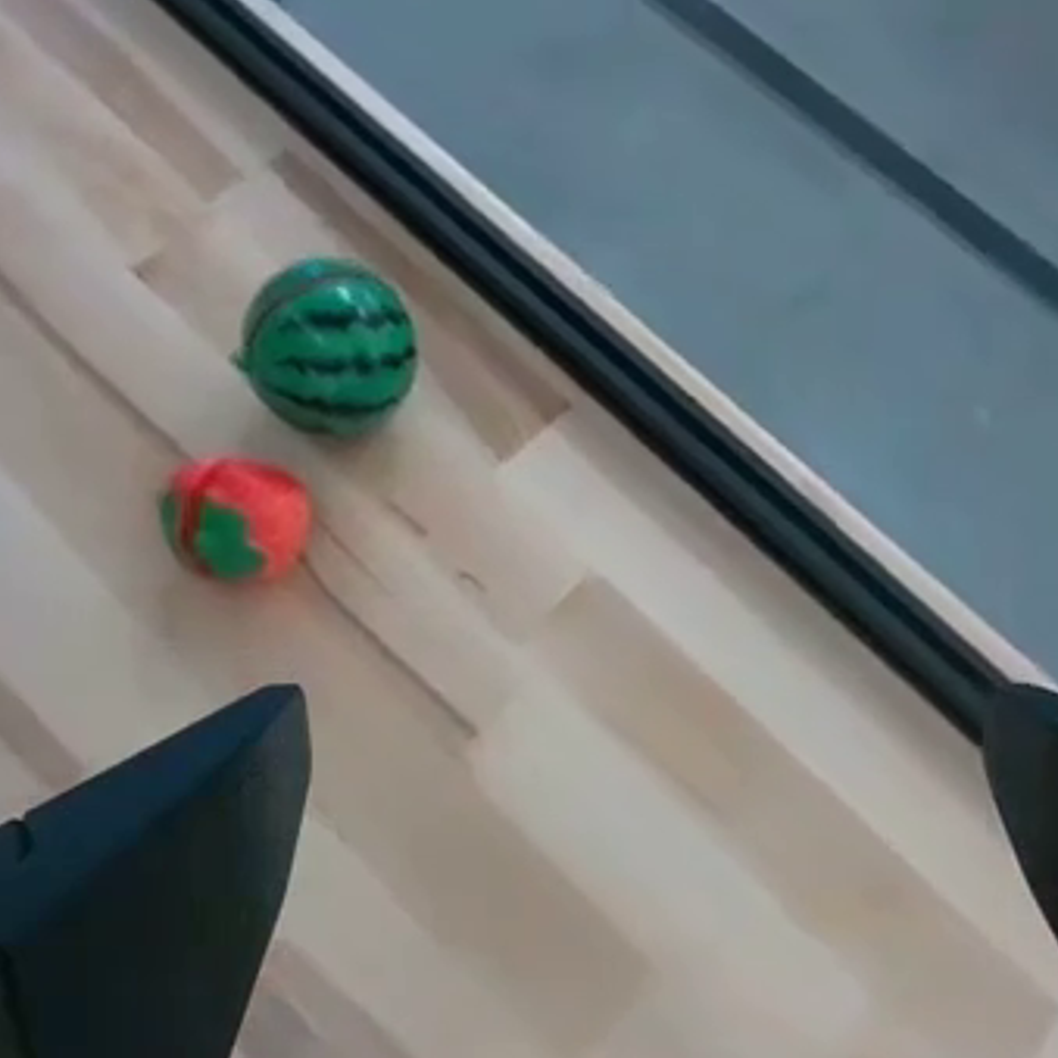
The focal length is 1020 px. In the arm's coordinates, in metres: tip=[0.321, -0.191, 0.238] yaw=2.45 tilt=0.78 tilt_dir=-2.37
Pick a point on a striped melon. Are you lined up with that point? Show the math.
Striped melon: at (326, 357)
Going straight down, the gripper lands at: (536, 913)
Gap right in the picture ≈ -0.079 m
Gap up in the picture ≈ 0.174 m
Picture right, in the arm's axes = (cos(yaw), sin(yaw)) = (cos(2.45), sin(2.45)) = (-0.770, 0.638)
Picture up, in the arm's axes = (-sin(yaw), cos(yaw)) = (-0.638, -0.770)
Move = gap right · picture right + gap up · picture up = -0.079 · (-0.770, 0.638) + 0.174 · (-0.638, -0.770) = (-0.050, -0.184) m
Target = tip + move = (0.321, -0.191) + (-0.050, -0.184) = (0.271, -0.375) m
Length of the move = √((-0.050)² + (-0.184)²) = 0.191 m
Lined up (within 0.02 m)? 0.191 ≥ 0.02, so no
